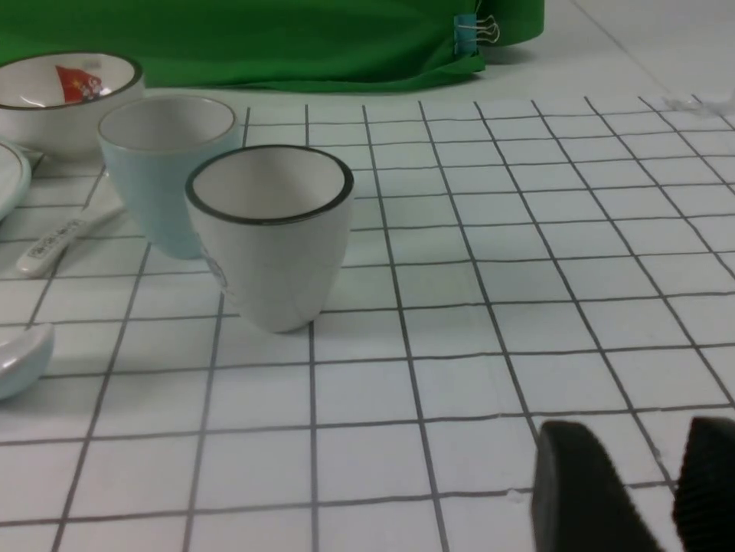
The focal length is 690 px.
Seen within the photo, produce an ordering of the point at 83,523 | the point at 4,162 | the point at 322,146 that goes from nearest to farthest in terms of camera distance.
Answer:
the point at 83,523
the point at 4,162
the point at 322,146

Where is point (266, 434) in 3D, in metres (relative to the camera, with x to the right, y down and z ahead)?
(-0.043, 0.068, 0.299)

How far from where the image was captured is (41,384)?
0.32 m

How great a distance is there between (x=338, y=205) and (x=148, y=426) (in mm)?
126

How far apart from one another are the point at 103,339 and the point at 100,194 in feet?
0.48

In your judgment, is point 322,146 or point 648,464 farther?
point 322,146

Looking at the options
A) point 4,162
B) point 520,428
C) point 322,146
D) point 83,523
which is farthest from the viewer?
point 322,146

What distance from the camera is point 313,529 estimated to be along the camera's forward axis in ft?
0.86

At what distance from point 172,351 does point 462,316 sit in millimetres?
147

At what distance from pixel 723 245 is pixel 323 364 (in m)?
0.25

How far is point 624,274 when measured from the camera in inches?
15.26

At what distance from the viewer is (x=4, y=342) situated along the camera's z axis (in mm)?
347

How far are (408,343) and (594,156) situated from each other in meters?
0.25

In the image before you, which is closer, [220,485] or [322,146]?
[220,485]

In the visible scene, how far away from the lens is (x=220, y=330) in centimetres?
35.4

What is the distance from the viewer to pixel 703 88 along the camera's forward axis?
0.60 meters

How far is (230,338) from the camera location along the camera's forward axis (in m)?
0.35

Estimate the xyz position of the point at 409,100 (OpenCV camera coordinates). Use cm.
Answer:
(3.5, -14.9, 58.9)

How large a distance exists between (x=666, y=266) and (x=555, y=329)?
92mm

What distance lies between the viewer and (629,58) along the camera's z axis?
26.23 inches

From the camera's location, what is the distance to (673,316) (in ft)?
1.18

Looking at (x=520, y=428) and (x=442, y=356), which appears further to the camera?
(x=442, y=356)

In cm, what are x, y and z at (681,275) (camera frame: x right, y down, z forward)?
(17.6, 0.0, 38.7)
